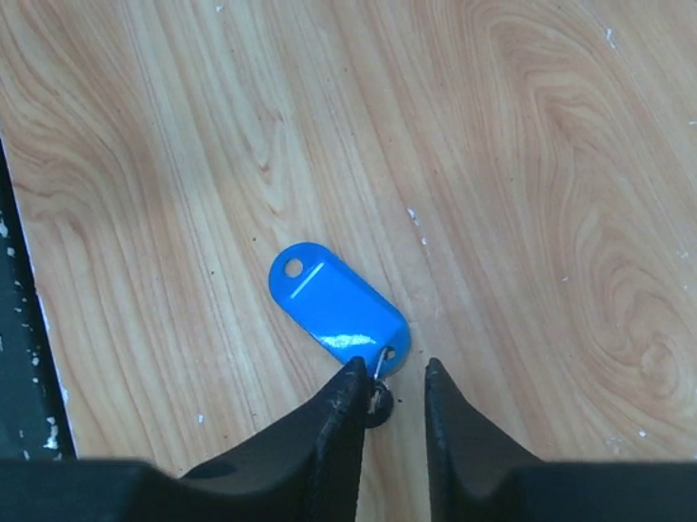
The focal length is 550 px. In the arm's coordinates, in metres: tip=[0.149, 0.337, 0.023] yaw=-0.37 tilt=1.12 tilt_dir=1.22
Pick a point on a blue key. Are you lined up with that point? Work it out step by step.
Blue key: at (337, 305)
Spot straight below the gripper: (395, 374)
Error right in the image ≈ -0.016 m
Error up in the image ≈ 0.019 m
Image right, in the arm's axes = (cos(yaw), sin(yaw)) = (cos(-0.37), sin(-0.37)) = (0.932, -0.362)
Image up, in the arm's axes = (-sin(yaw), cos(yaw)) = (0.362, 0.932)
Move = error right × image right + error up × image up = -0.016 × (0.932, -0.362) + 0.019 × (0.362, 0.932) = (-0.008, 0.024) m
Target = tip + move = (0.149, 0.337) + (-0.008, 0.024) = (0.141, 0.361) m
Length of the move = √((-0.008)² + 0.024²) = 0.025 m
Lined up (within 0.02 m)? 0.025 ≥ 0.02, so no
